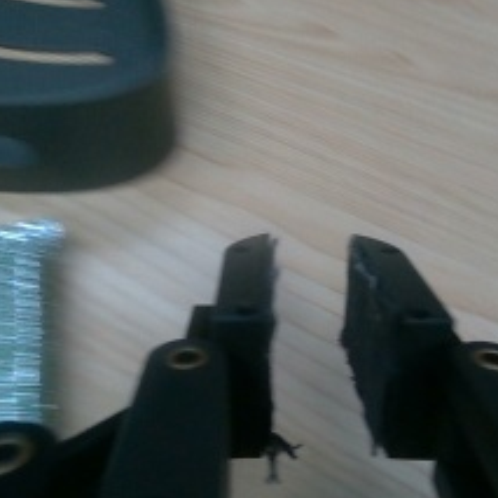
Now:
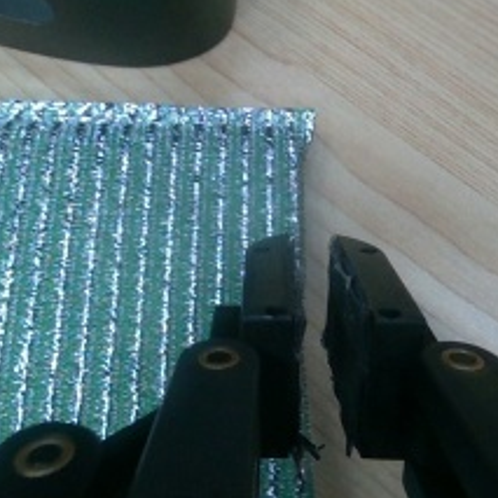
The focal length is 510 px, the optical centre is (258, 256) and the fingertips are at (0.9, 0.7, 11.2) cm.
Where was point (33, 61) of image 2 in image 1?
[10, 199]
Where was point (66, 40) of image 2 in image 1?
[39, 175]
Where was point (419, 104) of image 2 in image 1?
[351, 181]
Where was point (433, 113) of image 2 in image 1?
[365, 187]
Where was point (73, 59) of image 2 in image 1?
[47, 191]
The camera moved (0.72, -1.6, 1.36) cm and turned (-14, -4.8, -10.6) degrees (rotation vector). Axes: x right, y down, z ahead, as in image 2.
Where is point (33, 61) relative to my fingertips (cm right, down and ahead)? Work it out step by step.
Match in image 1: (10, 199)
Lens distortion: small
Without the rotation = (10, 199) rotated by (14, 4.8, 10.6) degrees = (72, 28)
Parallax in x = 72 − 33 = 39 px
Pixels from centre = 72 − 258 = -186 px
Depth = (focal length × move right − pixels from centre × move ahead) ÷ parallax = (510 × 0.72 − (-186) × 1.36) ÷ 39 = (367.2 − (-252.96)) ÷ 39 = 620.16 ÷ 39 = 15.9 cm
Right of the camera = (x − centre x) × depth ÷ focal length = (33 − 258) × 15.9 ÷ 510 = -7.0 cm
Down from the camera = (y − centre y) × depth ÷ focal length = (61 − 256) × 15.9 ÷ 510 = -6.1 cm
Offset = (right, down, depth) − fingertips = (-7.0, -6.1, 15.9) − (0.9, 0.7, 11.2) = (-7.9, -6.8, 4.7) cm
Between the fingers? no
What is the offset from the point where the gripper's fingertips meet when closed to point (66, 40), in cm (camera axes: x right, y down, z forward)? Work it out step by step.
Match in image 1: (39, 175)
Lens distortion: small
Without the rotation = (39, 175) rotated by (14, 4.8, 10.6) degrees = (104, 6)
Parallax in x = 104 − 66 = 38 px
Pixels from centre = 104 − 258 = -154 px
Depth = (focal length × move right − pixels from centre × move ahead) ÷ parallax = (510 × 0.72 − (-154) × 1.36) ÷ 38 = (367.2 − (-209.44)) ÷ 38 = 576.64 ÷ 38 = 15.2 cm
Right of the camera = (x − centre x) × depth ÷ focal length = (66 − 258) × 15.2 ÷ 510 = -5.7 cm
Down from the camera = (y − centre y) × depth ÷ focal length = (40 − 256) × 15.2 ÷ 510 = -6.4 cm
Offset = (right, down, depth) − fingertips = (-5.7, -6.4, 15.2) − (0.9, 0.7, 11.2) = (-6.6, -7.1, 4.0) cm
Between the fingers? no
